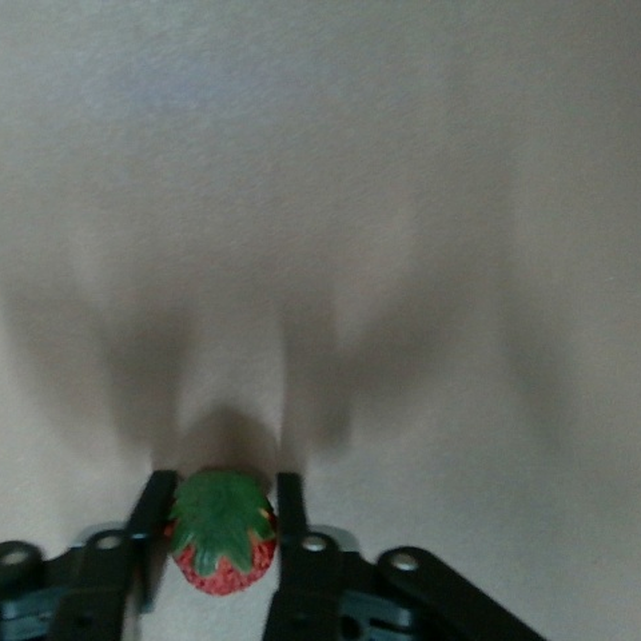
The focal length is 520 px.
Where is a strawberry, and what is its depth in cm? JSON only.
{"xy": [221, 528], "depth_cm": 13.0}
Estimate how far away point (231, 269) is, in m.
0.137
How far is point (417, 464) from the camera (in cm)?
15.3
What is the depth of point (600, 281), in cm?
13.8
